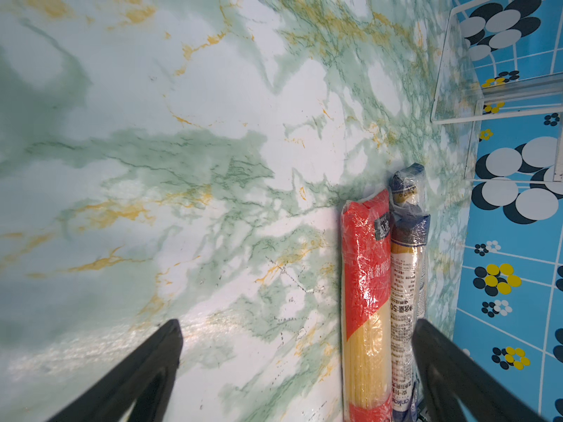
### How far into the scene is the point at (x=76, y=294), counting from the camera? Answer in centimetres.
11.6 centimetres.

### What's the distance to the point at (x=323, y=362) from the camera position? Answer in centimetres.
25.1 centimetres.

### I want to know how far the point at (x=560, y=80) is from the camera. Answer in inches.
20.8 inches.

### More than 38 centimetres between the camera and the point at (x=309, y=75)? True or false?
False.

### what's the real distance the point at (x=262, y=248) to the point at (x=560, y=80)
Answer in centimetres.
86.1 centimetres.

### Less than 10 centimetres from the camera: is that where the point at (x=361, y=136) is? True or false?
False.

